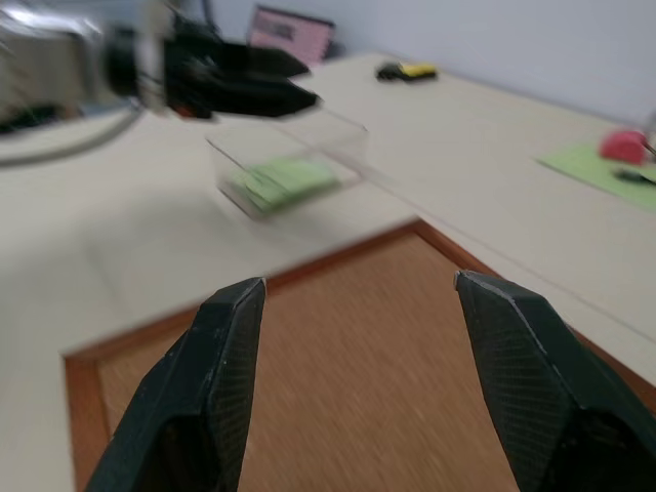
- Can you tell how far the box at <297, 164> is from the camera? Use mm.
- Around 438 mm.
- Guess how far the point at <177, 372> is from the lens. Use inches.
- Around 2.5 in.
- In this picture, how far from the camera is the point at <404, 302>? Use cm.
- Around 28.1 cm.
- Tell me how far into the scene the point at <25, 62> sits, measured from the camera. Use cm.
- Around 25.2 cm.
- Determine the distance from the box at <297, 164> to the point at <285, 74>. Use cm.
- Around 14.6 cm.
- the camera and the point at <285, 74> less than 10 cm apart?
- No.
